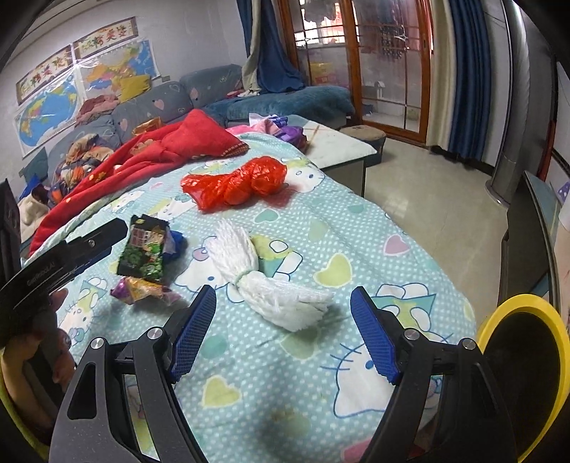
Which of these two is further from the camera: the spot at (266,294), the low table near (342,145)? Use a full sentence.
Seen from the camera, of the spot at (266,294) and the low table near (342,145) the further one is the low table near (342,145).
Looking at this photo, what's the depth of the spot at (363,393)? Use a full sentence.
Relative to the camera, the spot at (363,393) sits at a depth of 109 mm.
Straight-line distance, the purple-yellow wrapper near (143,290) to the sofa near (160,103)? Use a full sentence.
As the crow flies, the purple-yellow wrapper near (143,290) to the sofa near (160,103) is 2631 mm.
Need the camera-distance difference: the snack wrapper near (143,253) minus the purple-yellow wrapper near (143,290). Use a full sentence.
Behind the purple-yellow wrapper near (143,290), at a greater camera distance, sits the snack wrapper near (143,253), by 32 mm.
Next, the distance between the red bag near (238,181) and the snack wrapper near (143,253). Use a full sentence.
The real-world distance between the red bag near (238,181) and the snack wrapper near (143,253) is approximately 148 mm.
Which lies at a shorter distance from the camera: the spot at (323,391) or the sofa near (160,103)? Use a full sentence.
Of the two, the spot at (323,391) and the sofa near (160,103), the one nearest the camera is the spot at (323,391).
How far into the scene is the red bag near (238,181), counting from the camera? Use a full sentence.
The red bag near (238,181) lies at roughly 274 mm from the camera.
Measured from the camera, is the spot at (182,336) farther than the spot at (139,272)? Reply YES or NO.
NO
